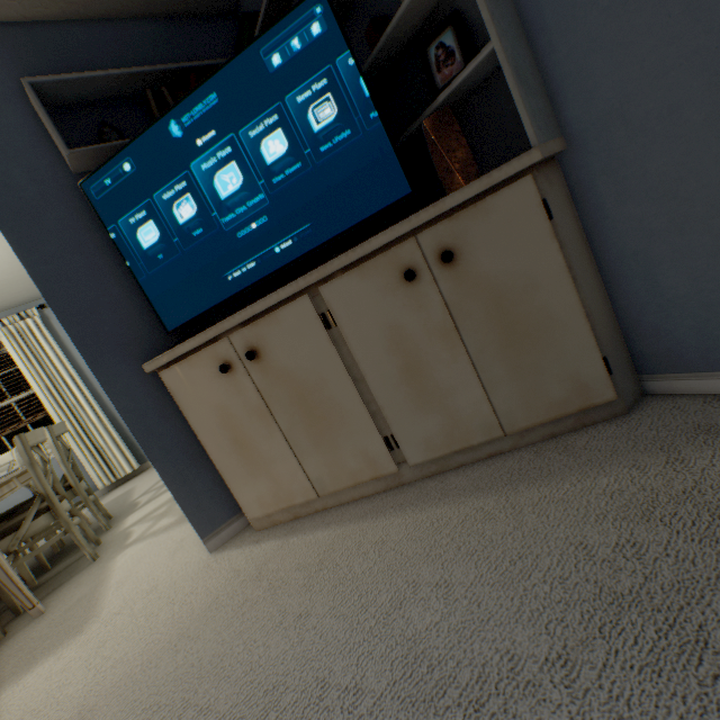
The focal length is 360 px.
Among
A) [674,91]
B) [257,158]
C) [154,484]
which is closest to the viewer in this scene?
[674,91]

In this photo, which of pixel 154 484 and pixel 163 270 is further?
pixel 154 484

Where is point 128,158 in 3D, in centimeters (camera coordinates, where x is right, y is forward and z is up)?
(-94, 147, 82)

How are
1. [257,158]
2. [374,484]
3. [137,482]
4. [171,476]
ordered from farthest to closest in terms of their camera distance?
[137,482] > [171,476] > [374,484] > [257,158]

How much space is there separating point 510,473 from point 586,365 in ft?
1.49

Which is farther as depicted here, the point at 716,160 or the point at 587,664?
the point at 716,160

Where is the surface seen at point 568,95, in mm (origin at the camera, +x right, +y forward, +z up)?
(623, 1074, 791)

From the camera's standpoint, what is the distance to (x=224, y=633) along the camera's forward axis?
119 centimetres

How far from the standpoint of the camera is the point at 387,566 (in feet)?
3.70

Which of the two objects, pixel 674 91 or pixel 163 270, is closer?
pixel 674 91

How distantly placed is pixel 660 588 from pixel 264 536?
145 centimetres

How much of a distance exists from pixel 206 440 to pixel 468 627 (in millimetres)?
1261

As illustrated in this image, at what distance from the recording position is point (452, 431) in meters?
1.39

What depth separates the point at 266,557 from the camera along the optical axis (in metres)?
1.50

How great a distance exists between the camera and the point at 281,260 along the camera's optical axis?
1.46 metres

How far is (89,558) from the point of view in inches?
100

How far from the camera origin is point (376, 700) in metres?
0.78

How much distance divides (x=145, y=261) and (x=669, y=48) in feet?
6.13

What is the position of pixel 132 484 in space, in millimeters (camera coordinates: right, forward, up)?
(-2744, 4336, -1497)

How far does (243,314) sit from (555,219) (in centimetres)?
114

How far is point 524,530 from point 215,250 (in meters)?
1.50

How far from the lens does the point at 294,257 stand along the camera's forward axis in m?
1.45

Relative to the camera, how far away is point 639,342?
49.2 inches
